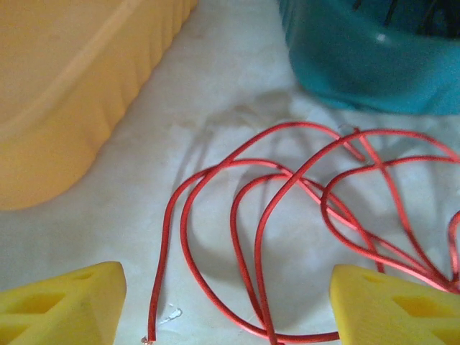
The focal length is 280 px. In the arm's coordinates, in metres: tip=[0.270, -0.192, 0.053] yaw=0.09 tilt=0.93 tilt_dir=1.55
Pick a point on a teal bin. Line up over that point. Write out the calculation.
Teal bin: pixel (374, 65)
Spot straight below the gripper: (214, 289)
Error right in the picture ≈ 0.070 m
Error up in the picture ≈ 0.097 m
Picture right, in the arm's axes = (cos(yaw), sin(yaw)) = (cos(0.09), sin(0.09)) = (0.996, 0.090)
Picture up, in the arm's axes = (-sin(yaw), cos(yaw)) = (-0.090, 0.996)
Move = error right * picture right + error up * picture up = 0.070 * (0.996, 0.090) + 0.097 * (-0.090, 0.996) = (0.061, 0.103) m
Goal = tip + move = (0.270, -0.192) + (0.061, 0.103) = (0.331, -0.089) m
Length of the move = sqrt(0.061^2 + 0.103^2) = 0.120 m
Lined up already (within 0.02 m)? 0.120 >= 0.02, so no
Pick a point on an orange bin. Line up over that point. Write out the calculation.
Orange bin: pixel (65, 93)
Spot straight below the gripper: (214, 289)
Error right in the picture ≈ -0.056 m
Error up in the picture ≈ 0.053 m
Picture right, in the arm's axes = (cos(yaw), sin(yaw)) = (cos(0.09), sin(0.09)) = (0.996, 0.090)
Picture up, in the arm's axes = (-sin(yaw), cos(yaw)) = (-0.090, 0.996)
Move = error right * picture right + error up * picture up = -0.056 * (0.996, 0.090) + 0.053 * (-0.090, 0.996) = (-0.061, 0.048) m
Goal = tip + move = (0.270, -0.192) + (-0.061, 0.048) = (0.209, -0.144) m
Length of the move = sqrt((-0.061)^2 + 0.048^2) = 0.078 m
Lined up already (within 0.02 m)? 0.078 >= 0.02, so no
